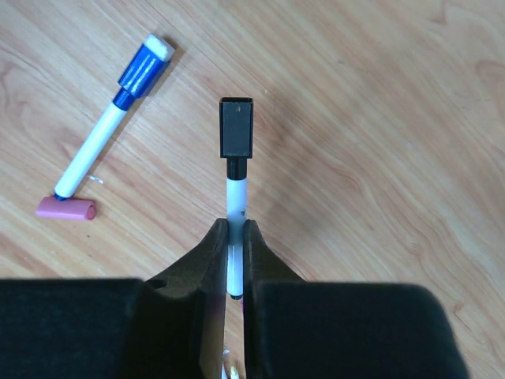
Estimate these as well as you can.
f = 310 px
**Question:** Give your best guess for how wide the loose pink cap is. Reply in plain English.
**Answer:** 1.2 cm wide.

**Question:** From the image, estimate how long the loose pink cap really is. Reply in plain English.
**Answer:** Around 3.3 cm long.

**Question:** At what distance from the camera does the blue-capped marker appear? Reply in plain English.
**Answer:** Estimated at 14.4 cm.

